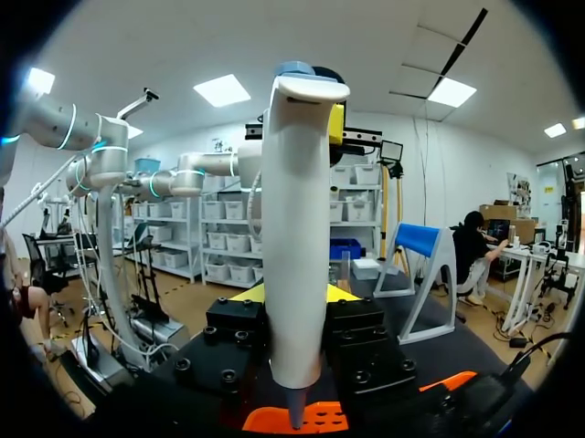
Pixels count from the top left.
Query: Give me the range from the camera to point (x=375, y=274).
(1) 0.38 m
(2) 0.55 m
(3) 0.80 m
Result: 3
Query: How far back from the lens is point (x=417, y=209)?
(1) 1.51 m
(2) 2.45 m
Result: 2
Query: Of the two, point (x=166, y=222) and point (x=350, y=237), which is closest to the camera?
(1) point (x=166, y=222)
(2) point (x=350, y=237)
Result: 2
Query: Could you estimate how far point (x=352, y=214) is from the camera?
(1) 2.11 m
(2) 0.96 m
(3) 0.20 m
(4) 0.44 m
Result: 1
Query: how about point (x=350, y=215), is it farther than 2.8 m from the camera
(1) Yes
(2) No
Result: 2
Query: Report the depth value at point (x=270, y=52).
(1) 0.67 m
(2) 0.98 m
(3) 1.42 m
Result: 3
